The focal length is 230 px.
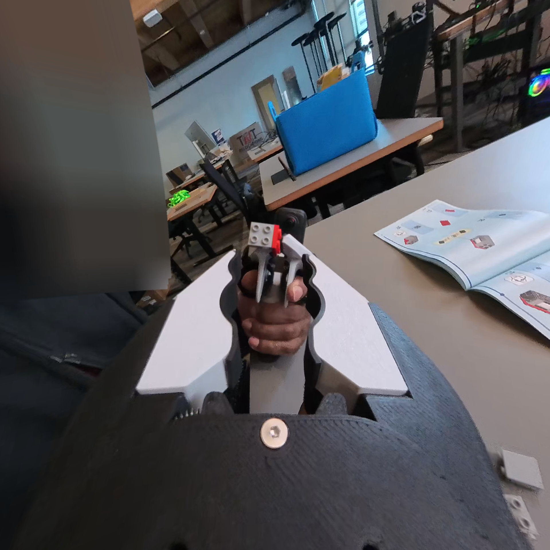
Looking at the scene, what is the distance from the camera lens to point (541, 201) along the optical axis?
318 millimetres

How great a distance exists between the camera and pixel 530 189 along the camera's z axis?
1.130 feet

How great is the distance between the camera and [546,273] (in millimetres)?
228

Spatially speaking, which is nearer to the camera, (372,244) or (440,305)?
(440,305)

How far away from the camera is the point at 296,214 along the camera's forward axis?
0.317 m

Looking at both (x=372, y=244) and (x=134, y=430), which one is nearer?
(x=134, y=430)

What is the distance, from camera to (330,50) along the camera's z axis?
4776 millimetres

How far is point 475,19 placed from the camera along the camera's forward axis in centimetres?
171.3

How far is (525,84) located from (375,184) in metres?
1.805

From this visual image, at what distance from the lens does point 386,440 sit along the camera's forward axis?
0.164ft

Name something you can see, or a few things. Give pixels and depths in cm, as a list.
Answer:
- grey four-stud brick [261, 235]: 15.8 cm

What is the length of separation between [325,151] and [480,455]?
46.80 inches

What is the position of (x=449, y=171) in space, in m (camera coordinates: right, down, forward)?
(0.362, -0.214, 0.477)

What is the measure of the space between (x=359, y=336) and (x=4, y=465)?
0.821ft

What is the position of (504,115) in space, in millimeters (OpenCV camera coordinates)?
(2058, -1427, 2069)

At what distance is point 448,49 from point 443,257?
274.8cm

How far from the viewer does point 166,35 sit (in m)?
4.454

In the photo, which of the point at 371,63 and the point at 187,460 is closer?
the point at 187,460
